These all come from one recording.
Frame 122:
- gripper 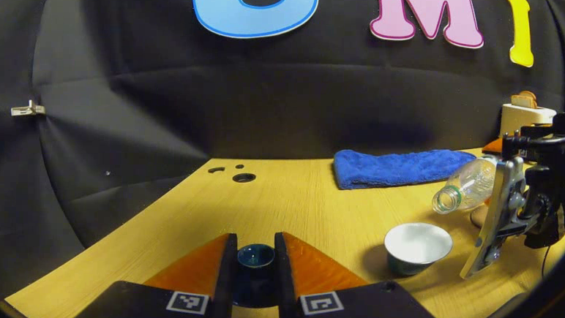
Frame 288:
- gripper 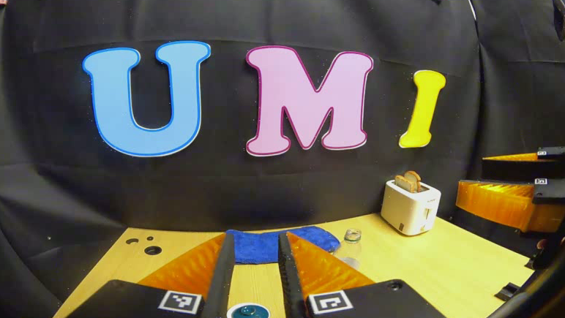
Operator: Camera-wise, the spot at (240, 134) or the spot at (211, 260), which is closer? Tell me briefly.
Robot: Should be the spot at (211, 260).
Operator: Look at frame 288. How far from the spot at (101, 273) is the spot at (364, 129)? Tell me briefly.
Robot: Somewhere around 34.3 inches.
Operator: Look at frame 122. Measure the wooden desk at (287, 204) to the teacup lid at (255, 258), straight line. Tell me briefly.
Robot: Around 11.3 inches, point to point.
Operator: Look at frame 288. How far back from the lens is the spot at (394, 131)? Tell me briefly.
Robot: Roughly 26.0 inches from the viewpoint.
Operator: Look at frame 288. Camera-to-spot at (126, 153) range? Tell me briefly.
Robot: Close to 19.0 inches.
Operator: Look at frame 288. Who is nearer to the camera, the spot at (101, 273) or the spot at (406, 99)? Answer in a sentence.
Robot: The spot at (101, 273) is in front.
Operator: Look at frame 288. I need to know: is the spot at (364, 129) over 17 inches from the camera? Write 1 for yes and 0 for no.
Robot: 1
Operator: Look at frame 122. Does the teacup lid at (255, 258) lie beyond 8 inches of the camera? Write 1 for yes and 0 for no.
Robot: 0
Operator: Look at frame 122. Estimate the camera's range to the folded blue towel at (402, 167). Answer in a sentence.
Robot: It's 19.5 inches away.
